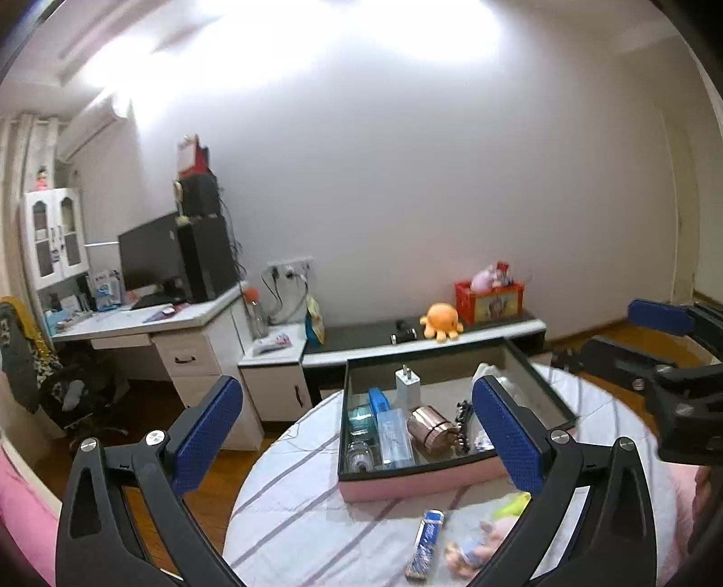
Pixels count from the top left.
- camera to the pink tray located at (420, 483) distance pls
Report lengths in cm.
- About 23.1 centimeters.
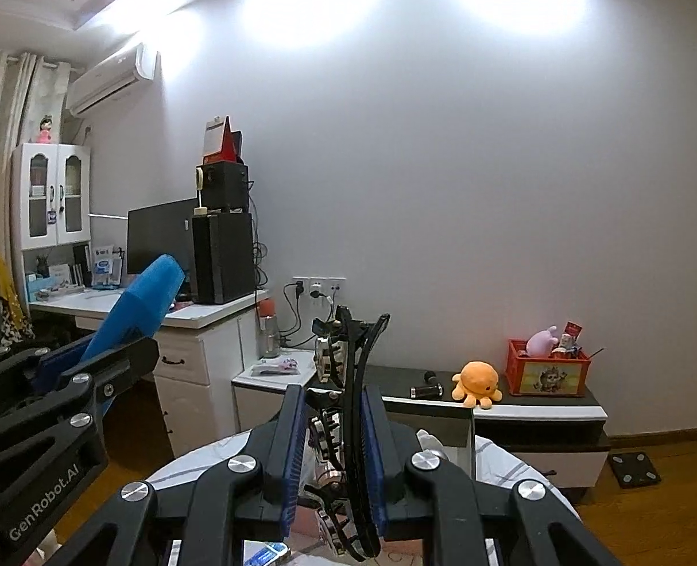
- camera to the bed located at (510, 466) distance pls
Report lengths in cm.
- About 39.1 centimeters.
